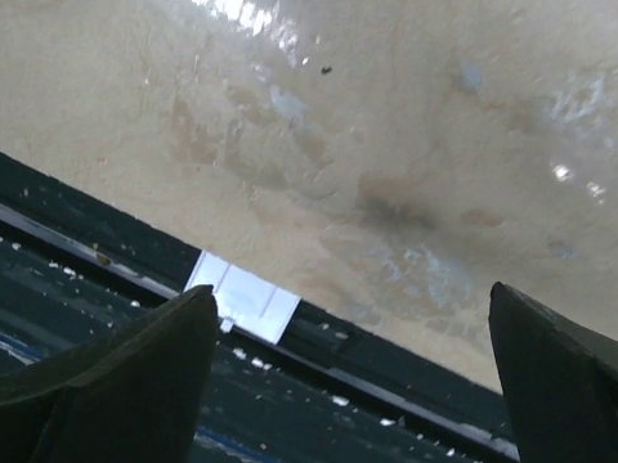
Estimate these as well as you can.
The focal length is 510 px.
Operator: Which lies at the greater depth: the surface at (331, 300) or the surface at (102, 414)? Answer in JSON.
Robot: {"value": "surface at (331, 300)"}
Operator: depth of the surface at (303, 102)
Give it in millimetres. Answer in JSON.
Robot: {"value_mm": 172}
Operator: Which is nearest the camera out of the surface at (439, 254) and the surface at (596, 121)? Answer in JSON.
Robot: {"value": "surface at (596, 121)"}
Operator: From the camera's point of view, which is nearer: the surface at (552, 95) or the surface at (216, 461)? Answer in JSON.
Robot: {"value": "surface at (552, 95)"}
